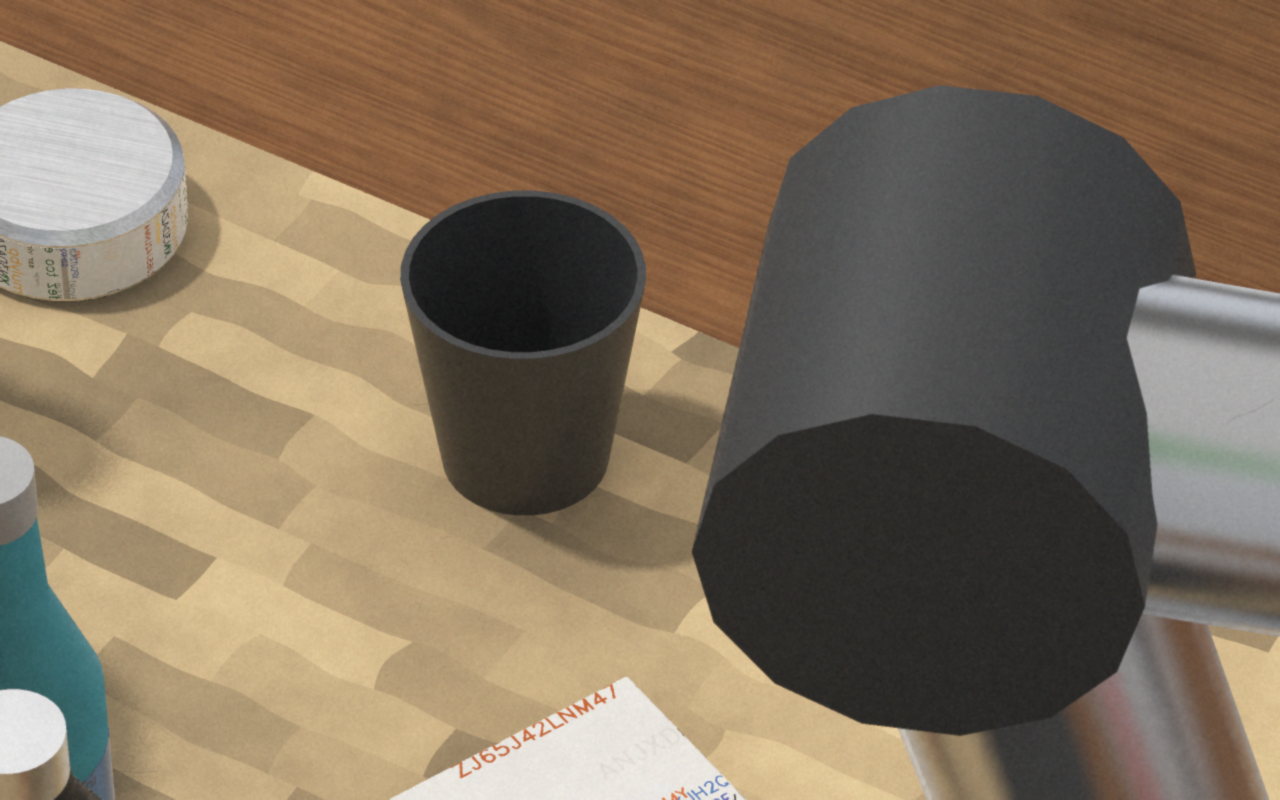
Q: Tell me whether the surface at (201, 379) is closer to the camera than the surface at (247, 76). Write 1 for yes and 0 for no.
A: 1
Q: Report the depth value at the cup at (524, 343).
A: roughly 2.03 m
Q: I'd like the distance from the camera to the surface at (721, 117).
A: roughly 3.22 m
Q: What depth would a depth sensor at the camera report for the can at (86, 194)?
A: roughly 2.07 m
